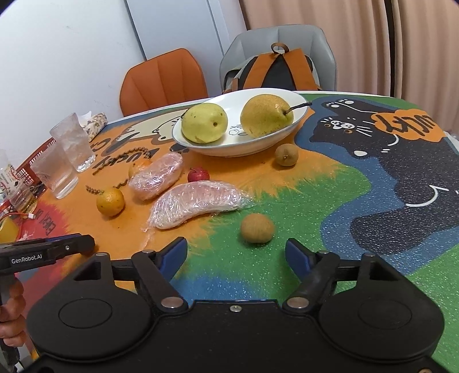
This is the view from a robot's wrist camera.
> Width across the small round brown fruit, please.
2.9 centimetres
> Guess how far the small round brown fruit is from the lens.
16.9 centimetres
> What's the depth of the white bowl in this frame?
24.1 centimetres
